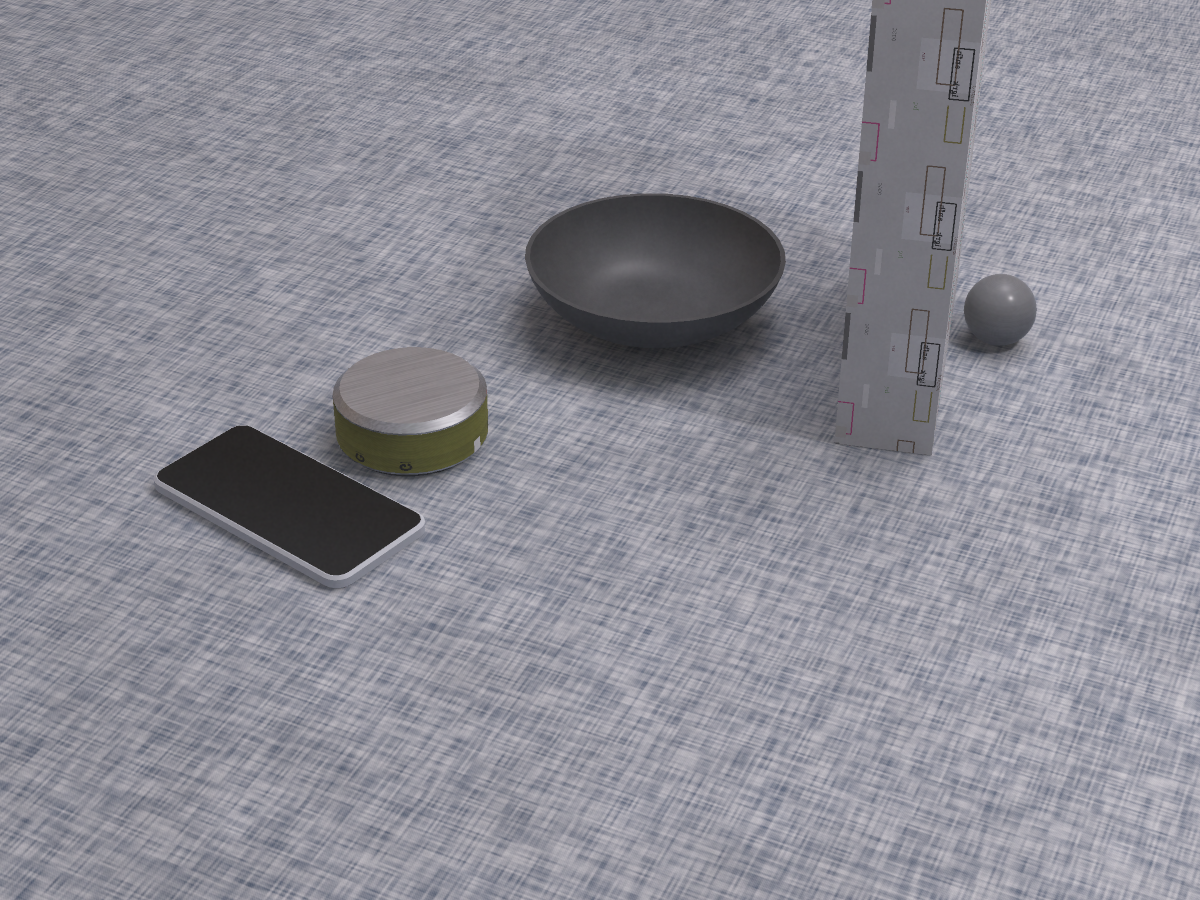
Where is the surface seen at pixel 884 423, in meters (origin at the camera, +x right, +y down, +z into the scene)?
(0.157, -0.015, 1.121)

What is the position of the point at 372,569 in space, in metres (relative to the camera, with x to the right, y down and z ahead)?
(-0.116, 0.061, 1.039)

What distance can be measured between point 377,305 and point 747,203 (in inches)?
10.73

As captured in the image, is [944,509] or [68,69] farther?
[68,69]

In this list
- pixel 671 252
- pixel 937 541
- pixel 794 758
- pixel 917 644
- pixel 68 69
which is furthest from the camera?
pixel 68 69

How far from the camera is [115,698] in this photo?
961 mm

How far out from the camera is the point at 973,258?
130.8cm

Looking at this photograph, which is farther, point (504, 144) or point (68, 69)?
point (68, 69)

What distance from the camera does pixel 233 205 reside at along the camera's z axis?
4.470 ft

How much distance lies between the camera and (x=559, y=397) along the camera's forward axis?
1173 millimetres

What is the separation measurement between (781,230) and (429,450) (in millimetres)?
352

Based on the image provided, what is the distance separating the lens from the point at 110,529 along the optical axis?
3.506ft

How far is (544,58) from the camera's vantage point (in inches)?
61.36

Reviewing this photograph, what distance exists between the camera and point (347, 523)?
3.478ft

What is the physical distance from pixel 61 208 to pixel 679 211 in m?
0.417

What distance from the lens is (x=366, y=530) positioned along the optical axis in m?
1.055

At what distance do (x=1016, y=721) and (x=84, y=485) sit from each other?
509mm
